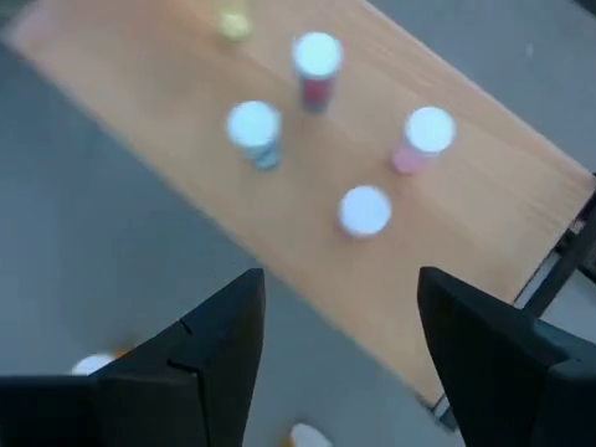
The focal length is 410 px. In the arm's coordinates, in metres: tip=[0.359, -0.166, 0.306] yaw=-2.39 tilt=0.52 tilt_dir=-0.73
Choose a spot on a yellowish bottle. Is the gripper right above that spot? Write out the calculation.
Yellowish bottle: at (234, 22)
Where the gripper would land: (341, 290)
Gap right in the picture ≈ -0.073 m
Gap up in the picture ≈ 0.181 m
Picture right, in the arm's axes = (cos(yaw), sin(yaw)) = (cos(-2.39), sin(-2.39)) = (-0.731, -0.683)
Picture up, in the arm's axes = (-sin(yaw), cos(yaw)) = (0.683, -0.731)
Move = gap right × picture right + gap up × picture up = -0.073 × (-0.731, -0.683) + 0.181 × (0.683, -0.731) = (0.177, -0.082) m
New position = tip + move = (0.359, -0.166) + (0.177, -0.082) = (0.536, -0.248) m
Distance to move = √(0.177² + (-0.082)²) = 0.195 m
Lined up (within 0.02 m)? 0.195 ≥ 0.02, so no
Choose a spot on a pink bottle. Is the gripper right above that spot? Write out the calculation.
Pink bottle: at (430, 130)
Where the gripper would land: (341, 290)
Gap right in the picture ≈ 0.047 m
Gap up in the picture ≈ 0.086 m
Picture right, in the arm's axes = (cos(yaw), sin(yaw)) = (cos(-2.39), sin(-2.39)) = (-0.731, -0.683)
Picture up, in the arm's axes = (-sin(yaw), cos(yaw)) = (0.683, -0.731)
Move = gap right × picture right + gap up × picture up = 0.047 × (-0.731, -0.683) + 0.086 × (0.683, -0.731) = (0.024, -0.095) m
New position = tip + move = (0.359, -0.166) + (0.024, -0.095) = (0.383, -0.261) m
Distance to move = √(0.024² + (-0.095)²) = 0.098 m
Lined up (within 0.02 m)? 0.098 ≥ 0.02, so no
